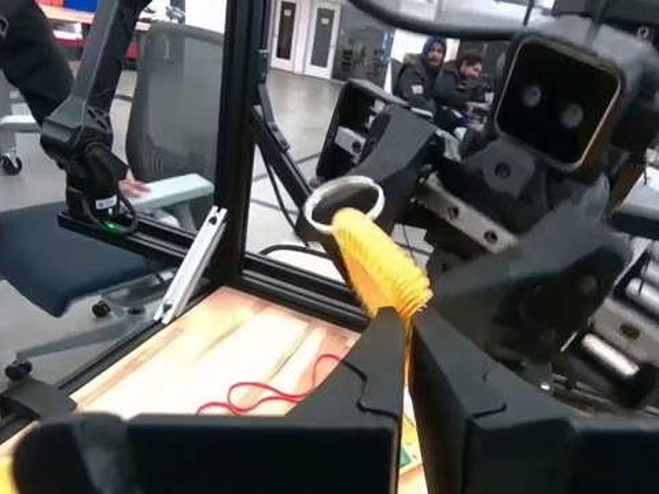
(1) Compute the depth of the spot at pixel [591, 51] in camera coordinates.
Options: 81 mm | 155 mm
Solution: 155 mm
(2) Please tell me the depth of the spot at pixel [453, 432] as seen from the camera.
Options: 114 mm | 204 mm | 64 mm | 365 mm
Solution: 64 mm
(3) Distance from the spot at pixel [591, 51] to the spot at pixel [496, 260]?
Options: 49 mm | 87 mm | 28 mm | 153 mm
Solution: 87 mm
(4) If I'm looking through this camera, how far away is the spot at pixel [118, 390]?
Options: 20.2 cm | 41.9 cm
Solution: 41.9 cm
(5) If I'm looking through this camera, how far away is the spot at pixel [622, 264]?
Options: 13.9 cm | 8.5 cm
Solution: 13.9 cm
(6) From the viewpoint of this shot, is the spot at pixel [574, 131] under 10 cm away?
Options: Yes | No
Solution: No
